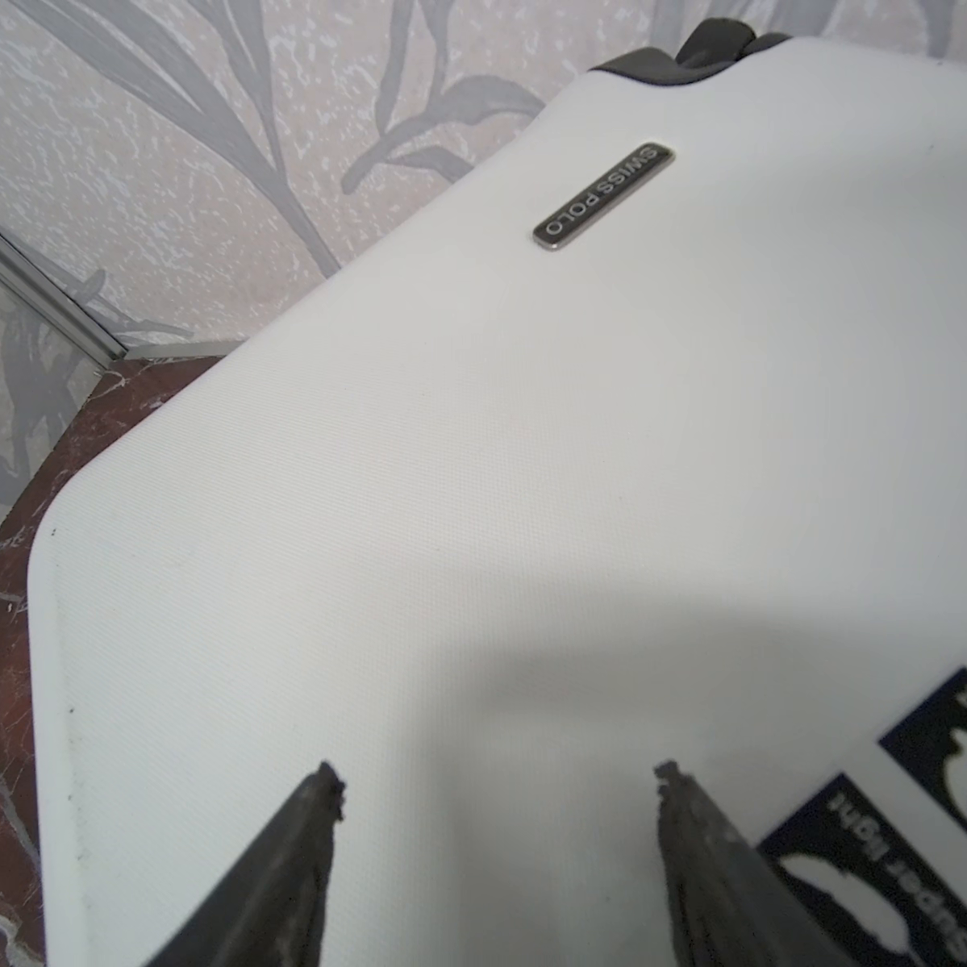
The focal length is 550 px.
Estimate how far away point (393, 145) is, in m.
0.406
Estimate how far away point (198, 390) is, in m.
0.206
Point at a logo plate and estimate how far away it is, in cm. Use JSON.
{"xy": [651, 156], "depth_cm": 19.7}
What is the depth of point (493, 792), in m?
0.113
